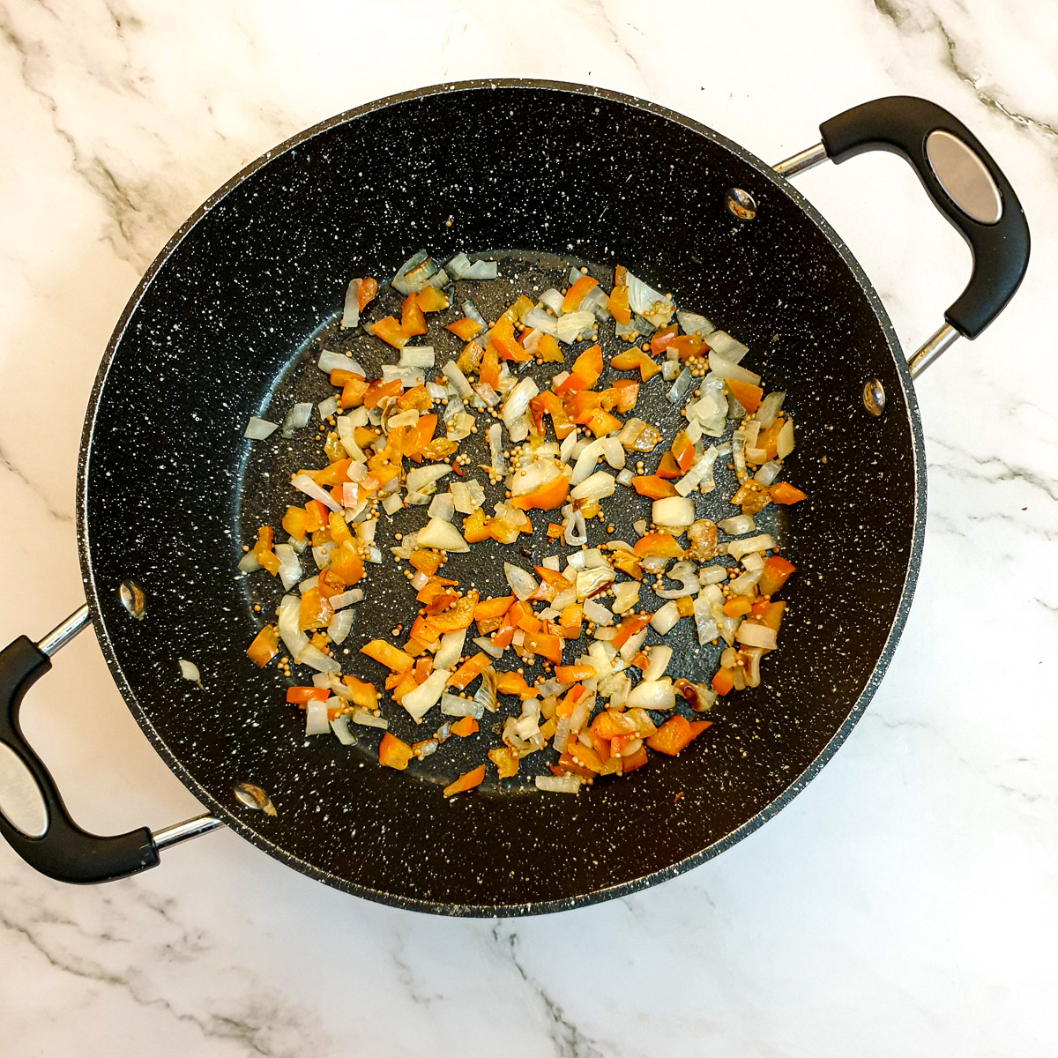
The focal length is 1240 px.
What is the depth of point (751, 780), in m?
0.438
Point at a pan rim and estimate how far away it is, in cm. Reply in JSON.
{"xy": [603, 890], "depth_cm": 39.8}
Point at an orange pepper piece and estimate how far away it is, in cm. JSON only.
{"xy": [676, 734], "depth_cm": 45.1}
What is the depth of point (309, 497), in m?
0.471
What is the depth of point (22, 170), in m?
0.468
